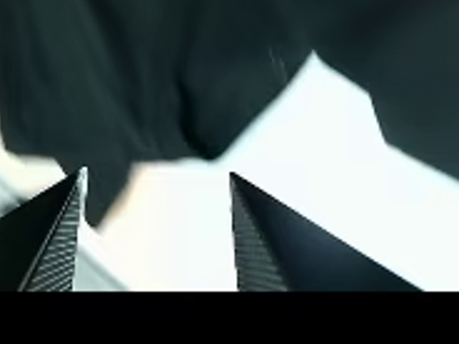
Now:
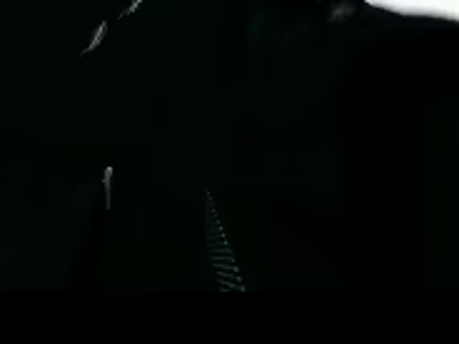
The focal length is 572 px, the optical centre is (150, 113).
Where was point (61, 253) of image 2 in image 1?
on the gripper
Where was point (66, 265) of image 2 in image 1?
on the gripper
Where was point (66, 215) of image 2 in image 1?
on the gripper
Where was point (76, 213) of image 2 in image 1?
on the gripper
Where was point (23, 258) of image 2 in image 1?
on the gripper
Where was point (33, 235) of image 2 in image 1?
on the gripper
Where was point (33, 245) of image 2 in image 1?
on the gripper
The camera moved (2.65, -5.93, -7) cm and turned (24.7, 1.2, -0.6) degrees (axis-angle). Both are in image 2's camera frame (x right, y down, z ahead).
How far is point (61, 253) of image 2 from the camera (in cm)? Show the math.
Same point in image 1: it moves with the camera, so can't triangulate
Depth by eye ≈ 11.4 cm
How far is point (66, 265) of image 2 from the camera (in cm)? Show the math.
Same point in image 1: it moves with the camera, so can't triangulate
Depth by eye ≈ 11.3 cm
